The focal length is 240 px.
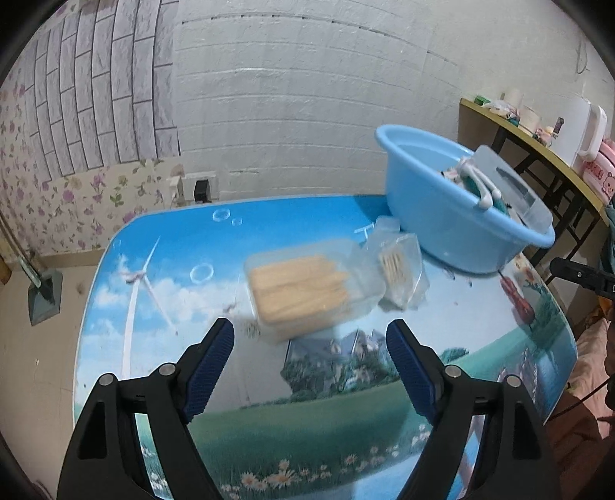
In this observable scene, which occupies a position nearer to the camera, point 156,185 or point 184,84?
point 184,84

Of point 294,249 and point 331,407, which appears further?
point 294,249

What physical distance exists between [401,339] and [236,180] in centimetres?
70.0

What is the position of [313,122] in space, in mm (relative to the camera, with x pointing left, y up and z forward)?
(-14, 380, 585)

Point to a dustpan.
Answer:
(44, 296)

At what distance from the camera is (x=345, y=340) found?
6.27 inches

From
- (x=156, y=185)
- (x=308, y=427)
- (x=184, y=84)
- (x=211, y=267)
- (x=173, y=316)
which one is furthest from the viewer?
(x=156, y=185)

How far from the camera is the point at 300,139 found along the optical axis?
0.620m

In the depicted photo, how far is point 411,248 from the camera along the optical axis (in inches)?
6.46

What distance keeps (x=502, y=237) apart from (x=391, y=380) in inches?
6.02

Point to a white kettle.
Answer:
[577,131]

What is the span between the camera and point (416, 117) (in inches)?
23.71

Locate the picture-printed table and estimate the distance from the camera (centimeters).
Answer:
(173,269), 18.2 centimeters

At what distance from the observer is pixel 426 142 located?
29.8 cm

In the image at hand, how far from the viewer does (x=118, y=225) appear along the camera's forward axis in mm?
669

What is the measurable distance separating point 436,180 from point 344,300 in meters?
0.116

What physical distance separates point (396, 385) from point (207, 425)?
12.5 centimetres

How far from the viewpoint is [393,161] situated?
21.6 centimetres

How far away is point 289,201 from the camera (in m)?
0.270

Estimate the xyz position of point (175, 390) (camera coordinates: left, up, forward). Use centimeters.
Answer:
(4.4, -4.5, 6.0)

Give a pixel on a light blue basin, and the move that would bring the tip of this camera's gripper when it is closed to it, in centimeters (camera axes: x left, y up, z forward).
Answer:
[442, 215], offset (-11.9, 7.1, 5.1)
